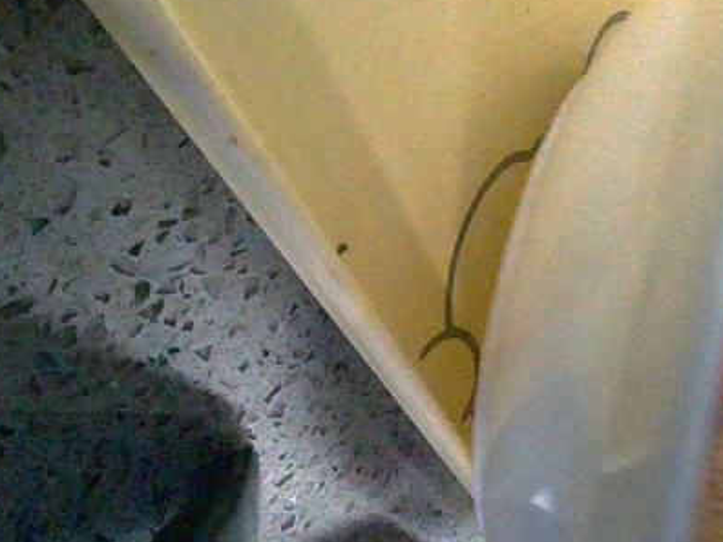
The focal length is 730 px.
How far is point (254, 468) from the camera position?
9.7 cm

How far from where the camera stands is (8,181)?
64mm

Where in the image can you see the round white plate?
[614, 329]

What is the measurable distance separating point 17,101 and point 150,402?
3.6cm

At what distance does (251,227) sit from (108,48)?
2.6 centimetres

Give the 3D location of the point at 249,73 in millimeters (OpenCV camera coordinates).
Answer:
(-12, -21, 78)

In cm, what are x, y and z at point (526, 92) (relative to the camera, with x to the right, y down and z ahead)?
(2.7, -2.9, 12.2)

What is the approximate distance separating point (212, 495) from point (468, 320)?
53 millimetres

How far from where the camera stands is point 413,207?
10.5cm

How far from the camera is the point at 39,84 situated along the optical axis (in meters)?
0.06

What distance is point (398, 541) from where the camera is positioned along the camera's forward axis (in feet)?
0.44

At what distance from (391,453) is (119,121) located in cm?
7.6

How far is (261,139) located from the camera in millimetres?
82

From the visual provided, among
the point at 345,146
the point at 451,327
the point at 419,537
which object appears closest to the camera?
the point at 345,146

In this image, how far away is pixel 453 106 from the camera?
0.354 feet

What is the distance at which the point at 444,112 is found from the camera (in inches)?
4.19

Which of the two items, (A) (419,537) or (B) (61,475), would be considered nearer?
(B) (61,475)

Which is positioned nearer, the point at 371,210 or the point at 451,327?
the point at 371,210
